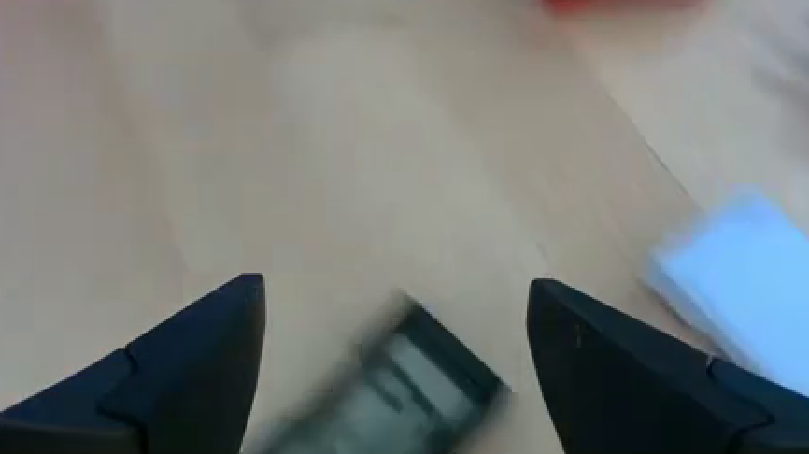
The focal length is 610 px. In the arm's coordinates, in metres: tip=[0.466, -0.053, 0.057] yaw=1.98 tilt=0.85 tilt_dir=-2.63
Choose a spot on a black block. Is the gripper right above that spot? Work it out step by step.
Black block: at (376, 428)
Going straight down, the gripper lands at: (402, 363)
Gap right in the image ~ -0.007 m
Gap up in the image ~ -0.016 m
Image right, in the arm's axes = (cos(yaw), sin(yaw)) = (cos(1.98), sin(1.98)) = (-0.398, 0.917)
Image up, in the arm's axes = (-sin(yaw), cos(yaw)) = (-0.917, -0.398)
Move = gap right * image right + gap up * image up = -0.007 * (-0.398, 0.917) + (-0.016) * (-0.917, -0.398) = (0.017, 0.000) m
Goal = tip + move = (0.466, -0.053) + (0.017, 0.000) = (0.483, -0.053) m
Length of the move = sqrt(0.017**2 + 0.000**2) = 0.017 m
Lined up (within 0.02 m)? 0.017 < 0.02, so yes
